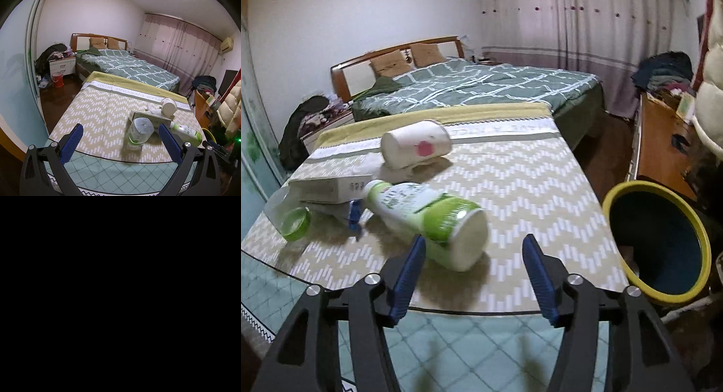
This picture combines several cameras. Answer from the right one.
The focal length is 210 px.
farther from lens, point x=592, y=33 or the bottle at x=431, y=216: point x=592, y=33
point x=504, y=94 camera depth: 111.1 centimeters
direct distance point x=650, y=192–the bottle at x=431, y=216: 37.9 centimeters
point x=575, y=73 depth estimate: 167.4 centimeters
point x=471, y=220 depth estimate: 15.2 centimeters
